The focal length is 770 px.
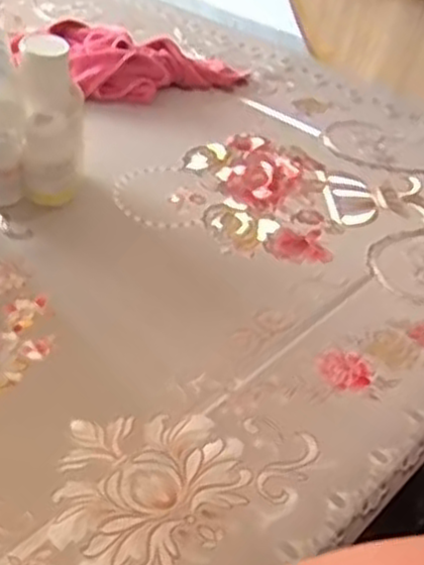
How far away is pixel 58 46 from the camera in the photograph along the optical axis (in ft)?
1.797

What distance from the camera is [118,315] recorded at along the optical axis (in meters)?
0.496

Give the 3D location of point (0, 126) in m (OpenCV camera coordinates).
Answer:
(-0.151, -0.111, 0.541)

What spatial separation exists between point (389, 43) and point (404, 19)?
5.4 centimetres

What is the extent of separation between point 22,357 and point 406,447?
0.229 meters

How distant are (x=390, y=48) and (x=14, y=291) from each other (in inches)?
49.39

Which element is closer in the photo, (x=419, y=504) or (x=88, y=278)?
(x=88, y=278)

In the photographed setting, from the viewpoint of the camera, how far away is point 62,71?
55.1 cm

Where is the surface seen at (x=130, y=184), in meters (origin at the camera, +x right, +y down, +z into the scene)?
(-0.065, -0.078, 0.612)

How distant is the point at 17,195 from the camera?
573 millimetres

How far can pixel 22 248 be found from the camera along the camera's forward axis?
540 millimetres

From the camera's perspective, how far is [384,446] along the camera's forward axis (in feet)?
1.426

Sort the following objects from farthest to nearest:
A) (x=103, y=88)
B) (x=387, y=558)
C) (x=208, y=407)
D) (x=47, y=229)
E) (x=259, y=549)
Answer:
(x=103, y=88) → (x=47, y=229) → (x=208, y=407) → (x=259, y=549) → (x=387, y=558)

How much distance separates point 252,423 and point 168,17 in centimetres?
58.7

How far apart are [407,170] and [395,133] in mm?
70

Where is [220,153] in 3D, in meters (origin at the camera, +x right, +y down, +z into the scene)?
(0.007, -0.111, 0.670)

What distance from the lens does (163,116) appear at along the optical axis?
71.4 centimetres

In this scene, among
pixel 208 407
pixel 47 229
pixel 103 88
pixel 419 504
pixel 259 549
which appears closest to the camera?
pixel 259 549

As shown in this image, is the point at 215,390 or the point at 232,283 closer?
the point at 215,390

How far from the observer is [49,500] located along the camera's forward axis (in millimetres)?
381

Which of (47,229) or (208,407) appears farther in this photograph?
(47,229)

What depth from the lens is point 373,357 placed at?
48.9cm

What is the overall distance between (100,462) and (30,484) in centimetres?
3.8
